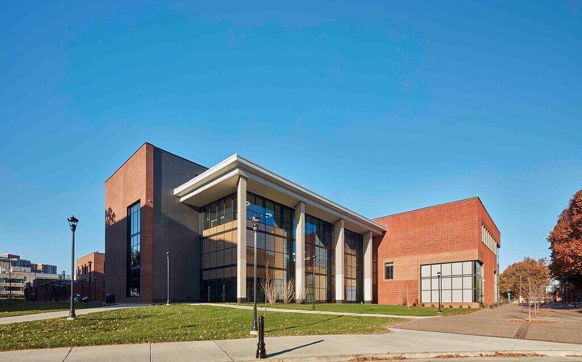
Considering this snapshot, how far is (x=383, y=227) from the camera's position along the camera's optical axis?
64.1 meters

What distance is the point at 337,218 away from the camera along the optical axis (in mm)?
56906

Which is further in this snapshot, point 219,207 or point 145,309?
point 219,207

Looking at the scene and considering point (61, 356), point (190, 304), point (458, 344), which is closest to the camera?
point (61, 356)

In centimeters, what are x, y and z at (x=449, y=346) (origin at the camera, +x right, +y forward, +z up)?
(584, 1530, -607)

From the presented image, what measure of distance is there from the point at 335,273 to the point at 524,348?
42026 millimetres

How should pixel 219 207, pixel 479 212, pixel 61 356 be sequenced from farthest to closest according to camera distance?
pixel 479 212
pixel 219 207
pixel 61 356

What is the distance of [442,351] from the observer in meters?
14.0

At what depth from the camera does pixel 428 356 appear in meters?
13.6

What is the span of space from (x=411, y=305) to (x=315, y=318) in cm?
3642

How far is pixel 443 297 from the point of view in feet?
183

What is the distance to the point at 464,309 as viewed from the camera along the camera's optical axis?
46781mm

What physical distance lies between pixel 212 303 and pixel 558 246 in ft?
112

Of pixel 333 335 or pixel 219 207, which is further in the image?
pixel 219 207

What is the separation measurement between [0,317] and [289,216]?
32.1m

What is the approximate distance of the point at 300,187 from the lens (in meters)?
47.8

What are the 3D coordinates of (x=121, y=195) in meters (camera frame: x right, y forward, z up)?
(-20.47, 50.38, -1.75)

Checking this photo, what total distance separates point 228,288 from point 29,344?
1218 inches

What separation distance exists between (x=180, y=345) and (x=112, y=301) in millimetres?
32671

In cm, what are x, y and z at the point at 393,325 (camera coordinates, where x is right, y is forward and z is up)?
(580, 2367, -820)

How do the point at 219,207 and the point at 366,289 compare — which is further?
the point at 366,289

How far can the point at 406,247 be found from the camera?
61.5 meters

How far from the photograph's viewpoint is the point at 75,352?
1241 centimetres
